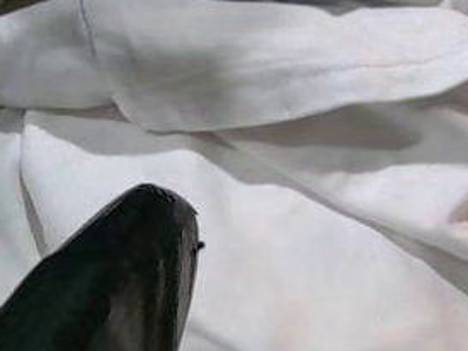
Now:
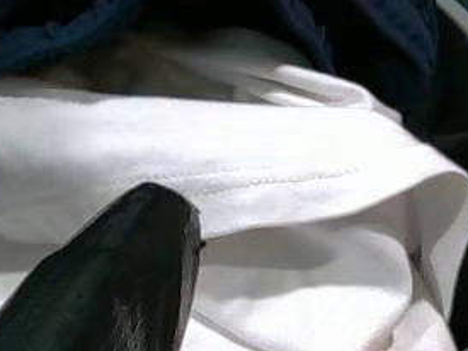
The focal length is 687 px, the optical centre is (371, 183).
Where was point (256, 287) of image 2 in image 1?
[352, 164]
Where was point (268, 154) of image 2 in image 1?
[361, 44]
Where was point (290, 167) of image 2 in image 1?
[381, 54]
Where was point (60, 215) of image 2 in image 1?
[189, 94]
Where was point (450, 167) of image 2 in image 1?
out of view
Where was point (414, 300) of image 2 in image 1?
out of view
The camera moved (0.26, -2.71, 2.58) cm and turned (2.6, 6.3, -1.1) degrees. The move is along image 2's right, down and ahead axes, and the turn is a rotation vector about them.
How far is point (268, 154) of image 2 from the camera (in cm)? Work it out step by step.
Same point in image 1: (361, 44)
Lens distortion: small
Without the rotation = (361, 44) rotated by (-2.6, -6.3, 1.1) degrees = (288, 74)
Parallax in y = 74 − 154 = -80 px
Pixels from centre = 74 − 183 = -109 px
Depth = (focal length × move down − pixels from centre × move ahead) ÷ parallax = (687 × (-2.71) − (-109) × 2.58) ÷ (-80) = (-1861.77 − (-281.22)) ÷ (-80) = -1580.55 ÷ (-80) = 19.8 cm
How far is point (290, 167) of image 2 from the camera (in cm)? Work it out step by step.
Same point in image 1: (381, 54)
Lens distortion: small
Without the rotation = (381, 54) rotated by (-2.6, -6.3, 1.1) degrees = (308, 85)
Parallax in y = 85 − 167 = -82 px
Pixels from centre = 85 − 183 = -98 px
Depth = (focal length × move down − pixels from centre × move ahead) ÷ parallax = (687 × (-2.71) − (-98) × 2.58) ÷ (-82) = (-1861.77 − (-252.84)) ÷ (-82) = -1608.93 ÷ (-82) = 19.6 cm
